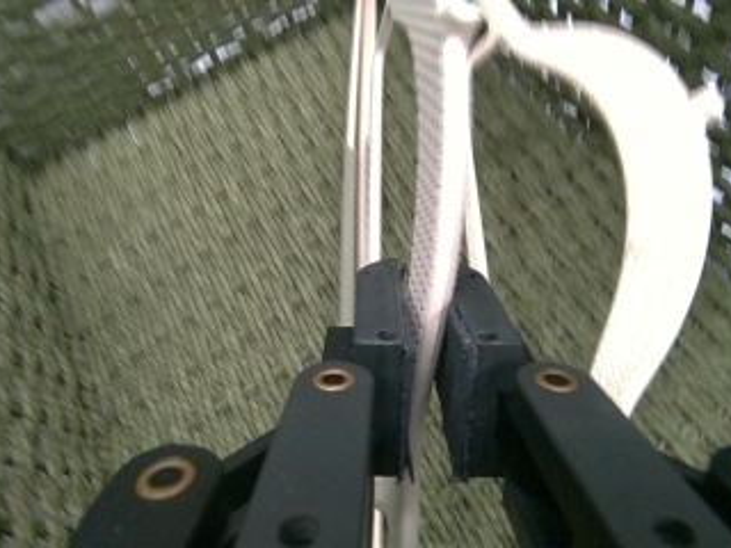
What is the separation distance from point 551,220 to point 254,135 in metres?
0.156

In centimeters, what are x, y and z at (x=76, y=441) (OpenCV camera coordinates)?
(-11.0, 6.4, 18.8)

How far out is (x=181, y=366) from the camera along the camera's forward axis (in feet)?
0.697

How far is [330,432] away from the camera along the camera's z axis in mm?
61

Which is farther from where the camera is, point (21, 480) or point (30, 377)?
point (30, 377)

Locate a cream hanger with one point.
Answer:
(442, 147)

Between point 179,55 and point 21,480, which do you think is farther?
point 179,55

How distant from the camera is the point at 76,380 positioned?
212 millimetres

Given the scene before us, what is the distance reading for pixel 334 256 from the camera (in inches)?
8.87

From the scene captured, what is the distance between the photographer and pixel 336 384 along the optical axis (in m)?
0.074

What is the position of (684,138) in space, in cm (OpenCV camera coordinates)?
(5.2, -2.2, 8.0)

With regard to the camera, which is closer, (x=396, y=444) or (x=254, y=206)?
(x=396, y=444)

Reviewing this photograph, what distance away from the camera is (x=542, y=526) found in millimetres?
65

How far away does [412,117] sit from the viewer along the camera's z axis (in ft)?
0.841

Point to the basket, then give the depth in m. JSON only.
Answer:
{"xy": [165, 229], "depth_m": 0.245}

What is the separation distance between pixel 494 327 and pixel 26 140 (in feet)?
0.923

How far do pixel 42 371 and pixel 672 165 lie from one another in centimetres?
21.3

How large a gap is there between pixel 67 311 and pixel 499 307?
0.715ft

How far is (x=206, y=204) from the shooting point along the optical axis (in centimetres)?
24.8
